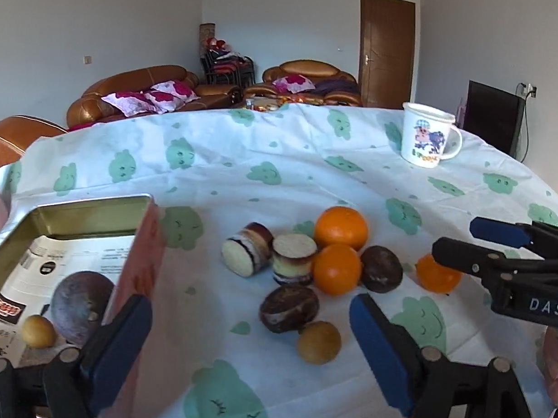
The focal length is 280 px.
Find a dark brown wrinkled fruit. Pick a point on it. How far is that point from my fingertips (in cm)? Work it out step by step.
Where the fingertips would meet: pixel (249, 294), depth ≈ 13.1 cm
Dark brown wrinkled fruit: pixel (289, 308), depth ≈ 15.8 cm
Ahead = object depth - fingertip depth = 15.8 - 13.1 = 2.7 cm
Right of the fingertips ≈ 2.3 cm
Down from the fingertips ≈ 1.6 cm
Straight-line distance = sqrt(ahead^2 + right^2 + down^2) = sqrt(2.7^2 + 2.3^2 + 1.6^2) = 3.9 cm
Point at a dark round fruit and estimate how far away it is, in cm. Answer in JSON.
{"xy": [382, 268], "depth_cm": 18.9}
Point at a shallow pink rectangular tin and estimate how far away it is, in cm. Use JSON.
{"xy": [140, 257], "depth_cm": 18.4}
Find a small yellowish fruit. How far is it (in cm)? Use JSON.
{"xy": [38, 332], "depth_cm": 13.7}
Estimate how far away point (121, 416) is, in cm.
11.0
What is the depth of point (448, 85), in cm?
252.4
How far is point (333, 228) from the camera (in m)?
0.222
